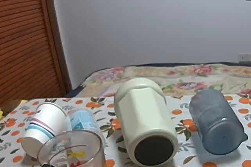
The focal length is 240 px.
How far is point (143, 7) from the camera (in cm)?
213.1
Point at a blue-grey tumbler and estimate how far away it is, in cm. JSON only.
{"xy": [215, 127], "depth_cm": 31.4}
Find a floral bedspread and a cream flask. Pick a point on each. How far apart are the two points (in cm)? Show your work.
Floral bedspread: at (241, 74), depth ≈ 131.4 cm
Cream flask: at (145, 127), depth ≈ 30.2 cm
Gap in the image plane ≈ 53.1 cm
Depth gap = 131.4 − 30.2 = 101.2 cm
Total distance = √(gap in the image plane² + depth gap²) = √(53.1² + 101.2²) = 114.3 cm
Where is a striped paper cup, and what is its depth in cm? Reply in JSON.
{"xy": [43, 128], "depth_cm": 35.8}
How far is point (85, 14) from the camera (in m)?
2.233
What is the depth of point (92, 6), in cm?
218.7
